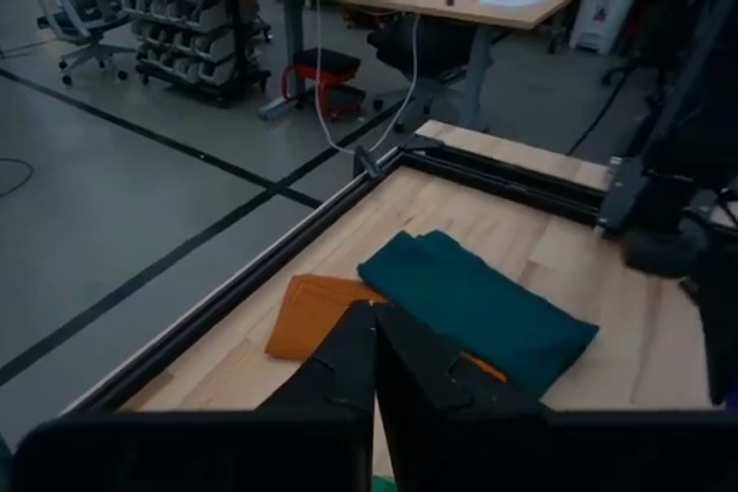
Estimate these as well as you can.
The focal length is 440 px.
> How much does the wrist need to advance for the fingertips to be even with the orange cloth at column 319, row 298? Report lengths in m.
0.36
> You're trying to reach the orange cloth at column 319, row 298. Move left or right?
left
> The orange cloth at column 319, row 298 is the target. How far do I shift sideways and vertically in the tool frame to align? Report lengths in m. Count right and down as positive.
-0.03, 0.17
